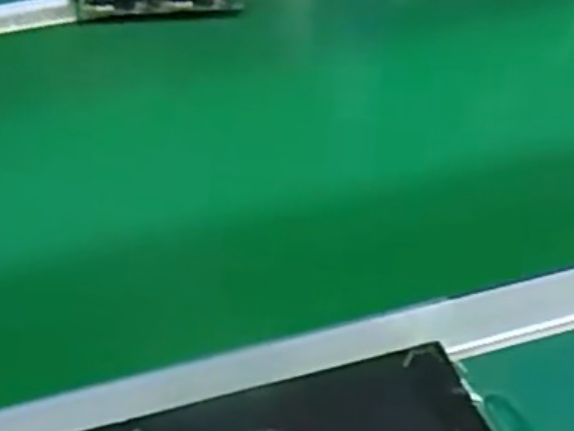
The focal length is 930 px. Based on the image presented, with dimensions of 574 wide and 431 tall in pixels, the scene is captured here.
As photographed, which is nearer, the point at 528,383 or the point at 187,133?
the point at 528,383

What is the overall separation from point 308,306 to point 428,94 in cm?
30.7

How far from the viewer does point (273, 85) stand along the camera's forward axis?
1.24 meters

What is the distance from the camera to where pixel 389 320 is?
60.8 cm

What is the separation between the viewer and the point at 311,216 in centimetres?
124.8

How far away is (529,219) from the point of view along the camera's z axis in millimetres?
1202

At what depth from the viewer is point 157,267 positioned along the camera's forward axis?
1.23 metres

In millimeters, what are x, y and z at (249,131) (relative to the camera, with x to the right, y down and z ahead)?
(-51, -108, 1236)

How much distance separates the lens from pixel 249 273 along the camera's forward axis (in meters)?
1.25

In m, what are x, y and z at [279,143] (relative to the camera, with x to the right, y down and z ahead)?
(-0.012, -0.092, 1.243)

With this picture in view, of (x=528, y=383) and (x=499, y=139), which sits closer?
(x=528, y=383)

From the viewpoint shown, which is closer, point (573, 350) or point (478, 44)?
point (573, 350)

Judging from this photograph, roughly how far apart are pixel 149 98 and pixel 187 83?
5.8 cm

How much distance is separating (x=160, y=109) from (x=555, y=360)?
70.1 centimetres

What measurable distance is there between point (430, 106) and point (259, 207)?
0.805ft

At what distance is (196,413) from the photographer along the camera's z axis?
0.54 metres

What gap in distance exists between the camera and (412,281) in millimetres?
1238

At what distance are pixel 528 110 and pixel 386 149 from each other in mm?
171

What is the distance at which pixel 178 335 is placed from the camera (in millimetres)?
1229

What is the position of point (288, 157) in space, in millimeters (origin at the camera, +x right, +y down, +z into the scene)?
(0, -75, 1245)

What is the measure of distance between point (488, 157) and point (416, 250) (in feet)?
0.47
